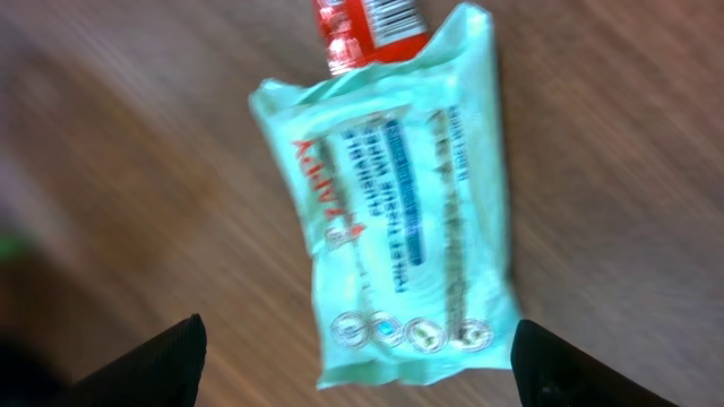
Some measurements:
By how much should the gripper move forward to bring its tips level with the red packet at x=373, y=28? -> Roughly 6.0 cm.
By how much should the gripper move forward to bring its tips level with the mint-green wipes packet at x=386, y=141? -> Roughly 3.8 cm.
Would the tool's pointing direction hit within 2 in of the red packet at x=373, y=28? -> no
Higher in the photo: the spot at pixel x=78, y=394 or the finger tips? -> The finger tips.
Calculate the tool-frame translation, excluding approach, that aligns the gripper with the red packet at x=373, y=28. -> Right: 0.5 cm, then up: 7.3 cm.
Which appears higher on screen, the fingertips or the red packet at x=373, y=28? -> The red packet at x=373, y=28.
